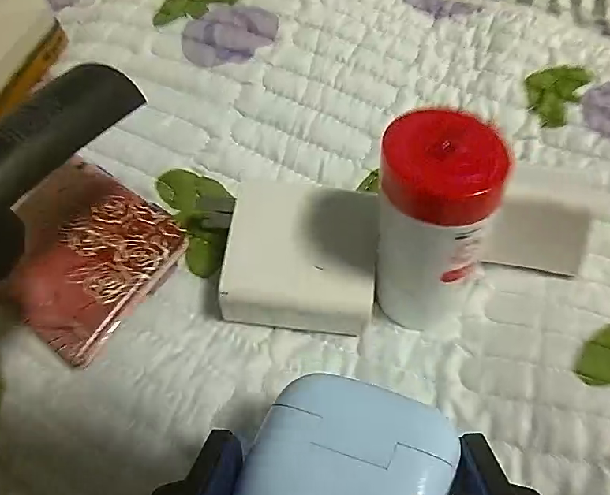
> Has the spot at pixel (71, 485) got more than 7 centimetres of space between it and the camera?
Yes.
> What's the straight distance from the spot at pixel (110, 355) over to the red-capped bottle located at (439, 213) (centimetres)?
Approx. 11.9 centimetres.
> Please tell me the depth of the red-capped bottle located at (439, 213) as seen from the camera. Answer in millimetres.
Approx. 124 millimetres.
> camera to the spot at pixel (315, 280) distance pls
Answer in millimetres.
Approx. 156 millimetres.
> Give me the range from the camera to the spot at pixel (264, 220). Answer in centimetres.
Approx. 16.7 centimetres.
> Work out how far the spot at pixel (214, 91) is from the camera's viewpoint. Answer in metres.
Approx. 0.215 metres.
